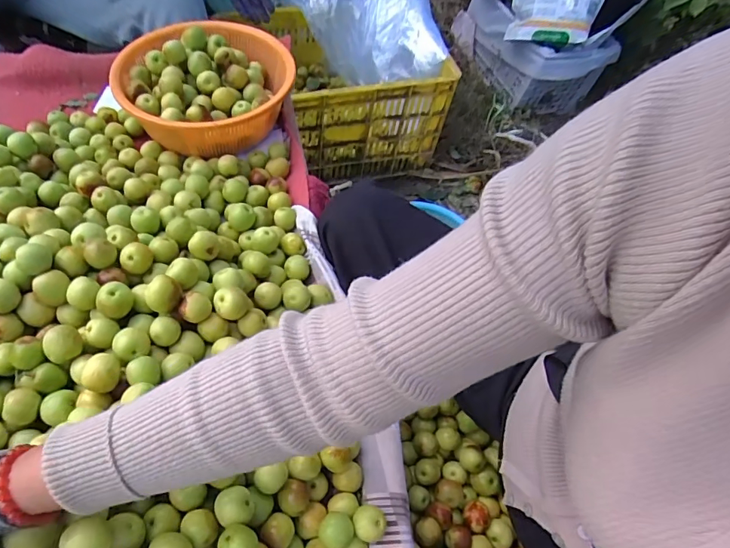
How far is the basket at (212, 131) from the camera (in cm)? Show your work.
Endpoints: (109, 86), (294, 86)
Real size ~ 28.9 cm
Size in the image = 294 - 109 = 185 px
Focal length ~ 450 px
Distance from the camera = focal length * real size / size in the image = 450 * 28.9 / 185 = 70.3 cm
